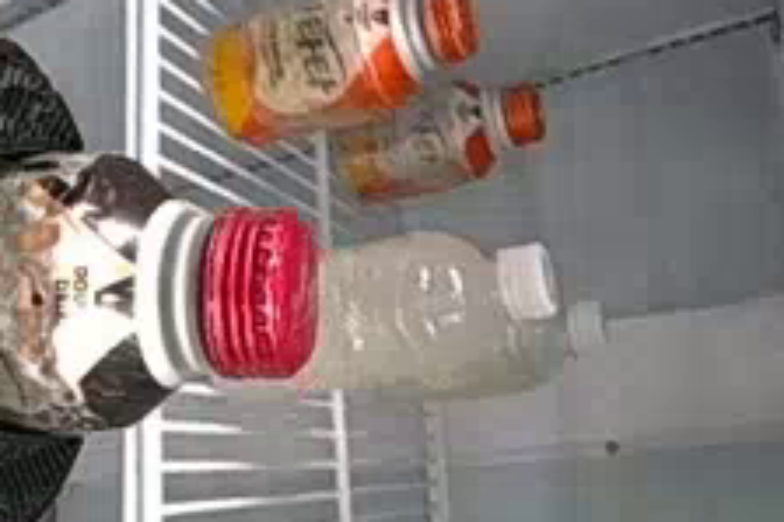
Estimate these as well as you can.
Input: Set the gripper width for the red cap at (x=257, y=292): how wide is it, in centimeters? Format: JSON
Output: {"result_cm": 2.6}
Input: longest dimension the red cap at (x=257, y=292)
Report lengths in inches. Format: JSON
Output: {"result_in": 1.4}
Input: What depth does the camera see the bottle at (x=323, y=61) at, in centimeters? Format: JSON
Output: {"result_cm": 35.0}
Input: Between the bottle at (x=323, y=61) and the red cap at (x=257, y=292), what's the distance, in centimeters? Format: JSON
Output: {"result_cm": 21.6}
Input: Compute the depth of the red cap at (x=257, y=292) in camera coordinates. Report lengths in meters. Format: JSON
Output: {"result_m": 0.162}
